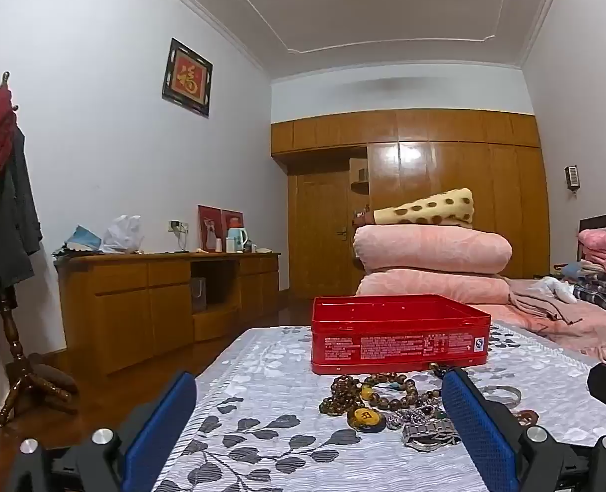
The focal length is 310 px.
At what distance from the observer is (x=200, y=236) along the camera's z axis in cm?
273.2

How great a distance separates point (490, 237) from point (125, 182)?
224.4 centimetres

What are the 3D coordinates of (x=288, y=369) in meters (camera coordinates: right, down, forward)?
(-0.020, 0.160, 0.377)

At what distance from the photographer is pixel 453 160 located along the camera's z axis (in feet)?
10.730

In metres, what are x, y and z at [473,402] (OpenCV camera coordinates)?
(0.053, 0.047, 0.075)

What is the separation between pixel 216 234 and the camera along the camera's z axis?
9.697 ft

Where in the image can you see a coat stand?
(18,350)

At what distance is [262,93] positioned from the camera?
12.595 feet

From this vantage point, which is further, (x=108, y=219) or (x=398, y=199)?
(x=398, y=199)

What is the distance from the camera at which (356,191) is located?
3.993 meters

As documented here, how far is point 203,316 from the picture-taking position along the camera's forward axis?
6.562ft

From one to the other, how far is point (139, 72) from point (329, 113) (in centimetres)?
257.5

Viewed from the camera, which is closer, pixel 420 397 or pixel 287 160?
pixel 420 397

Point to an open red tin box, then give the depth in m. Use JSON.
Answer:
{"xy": [399, 333], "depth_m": 0.350}

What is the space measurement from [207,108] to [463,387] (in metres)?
3.219

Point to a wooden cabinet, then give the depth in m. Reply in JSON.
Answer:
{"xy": [160, 293], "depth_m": 1.671}

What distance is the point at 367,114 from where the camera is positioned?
3.657m

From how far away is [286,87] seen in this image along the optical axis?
13.407ft

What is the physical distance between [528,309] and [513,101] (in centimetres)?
363.8

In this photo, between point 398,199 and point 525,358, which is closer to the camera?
point 525,358
